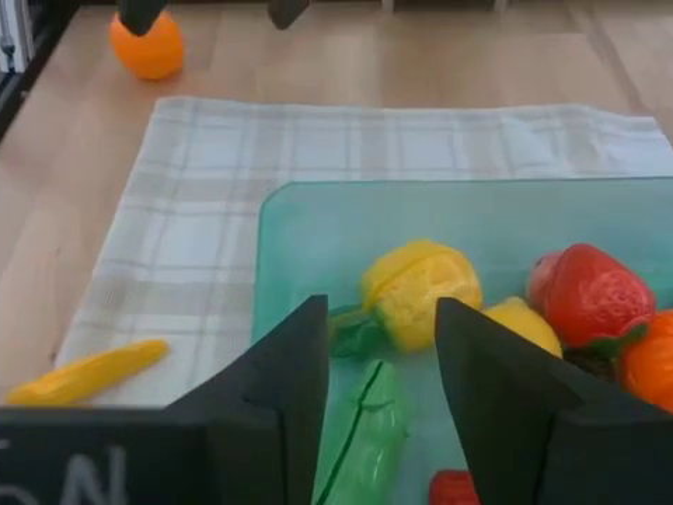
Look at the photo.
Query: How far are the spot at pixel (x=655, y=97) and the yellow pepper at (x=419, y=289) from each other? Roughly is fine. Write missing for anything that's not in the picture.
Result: 30 cm
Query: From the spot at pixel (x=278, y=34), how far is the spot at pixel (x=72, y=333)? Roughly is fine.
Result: 30 cm
